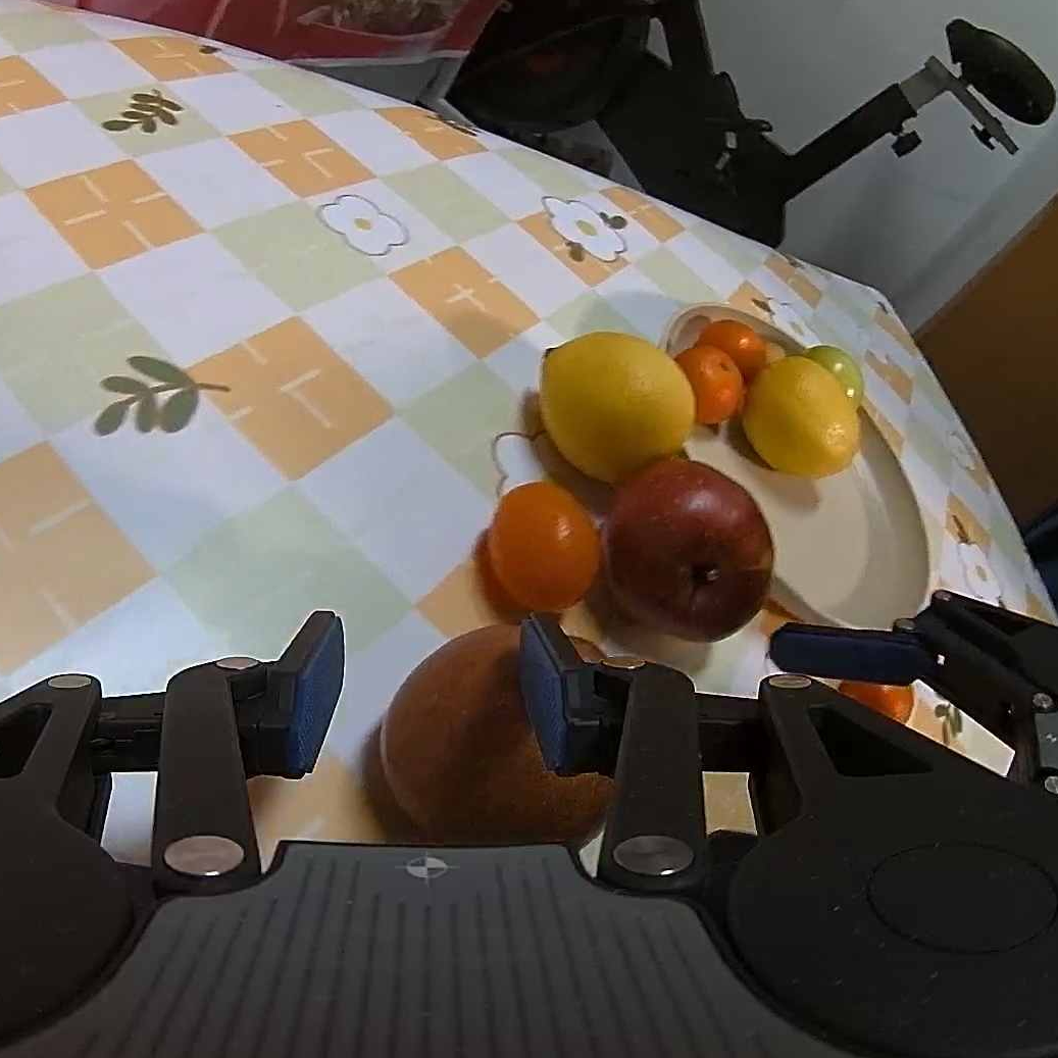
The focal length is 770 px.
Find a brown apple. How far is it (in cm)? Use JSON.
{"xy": [685, 533], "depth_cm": 23.6}
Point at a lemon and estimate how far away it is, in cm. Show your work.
Location: (616, 403)
Endpoints: (549, 434), (679, 368)
Size in the image = sqrt((679 - 549)^2 + (434 - 368)^2) = 146 px
True size ≈ 5.6 cm
Distance from the camera = focal length * true size / size in the image = 770 * 5.6 / 146 = 29.5 cm
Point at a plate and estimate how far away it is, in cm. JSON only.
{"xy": [849, 537], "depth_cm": 36.4}
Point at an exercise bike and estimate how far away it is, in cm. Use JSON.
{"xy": [565, 58], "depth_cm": 125.4}
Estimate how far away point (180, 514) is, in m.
0.219
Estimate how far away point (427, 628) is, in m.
0.234
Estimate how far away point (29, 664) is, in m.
0.174
